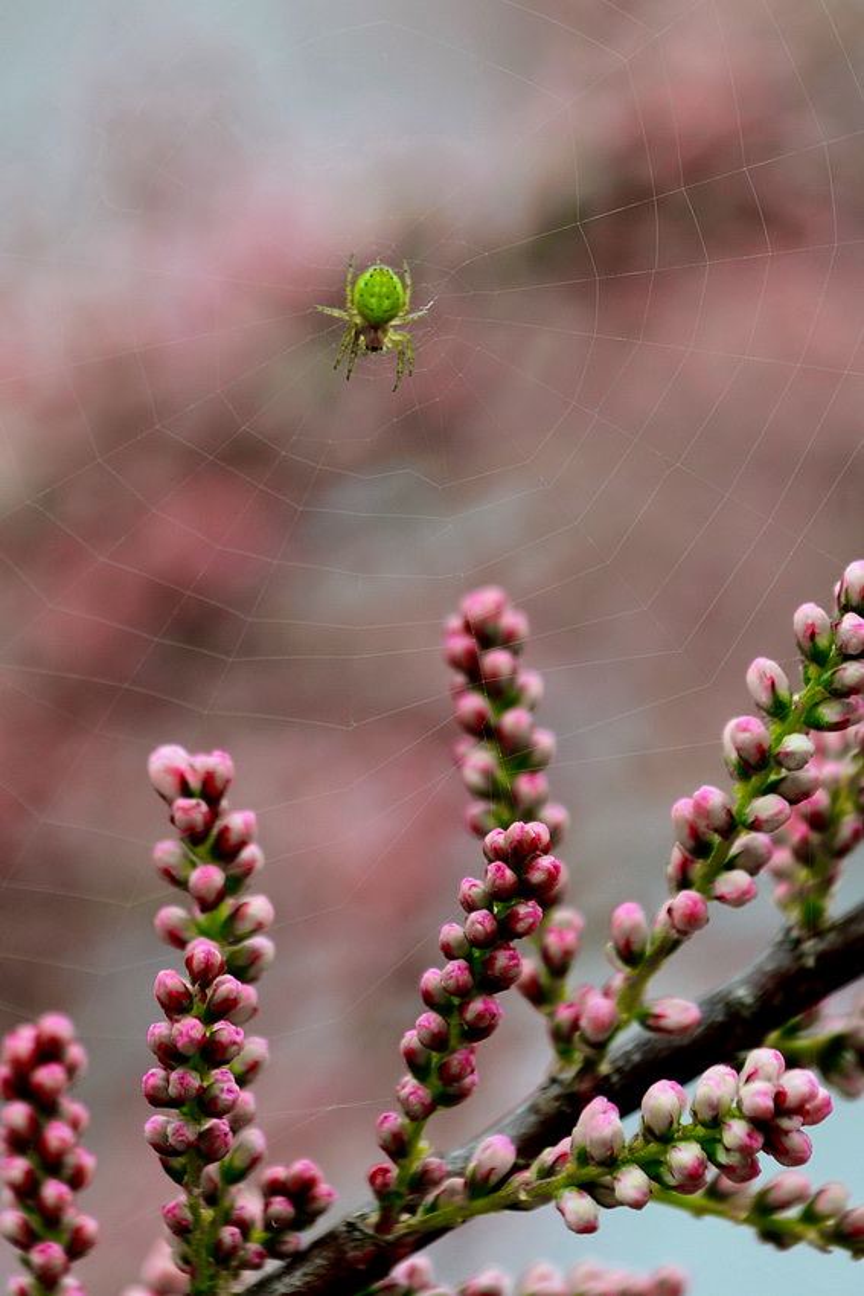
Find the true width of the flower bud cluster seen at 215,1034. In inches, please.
About 0.3 in.
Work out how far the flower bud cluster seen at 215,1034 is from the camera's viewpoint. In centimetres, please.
It's roughly 12.7 cm from the lens.
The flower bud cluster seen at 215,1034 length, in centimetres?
That's around 3.4 cm.
